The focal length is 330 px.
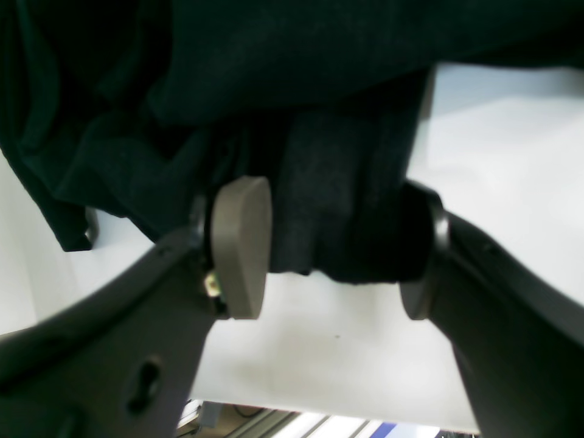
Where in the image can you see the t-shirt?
(303, 61)

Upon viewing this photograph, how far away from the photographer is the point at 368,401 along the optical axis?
140mm

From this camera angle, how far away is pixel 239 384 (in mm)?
198

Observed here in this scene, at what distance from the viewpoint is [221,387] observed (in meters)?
0.210

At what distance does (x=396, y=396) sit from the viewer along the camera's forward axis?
0.431 ft

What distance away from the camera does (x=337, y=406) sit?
151mm
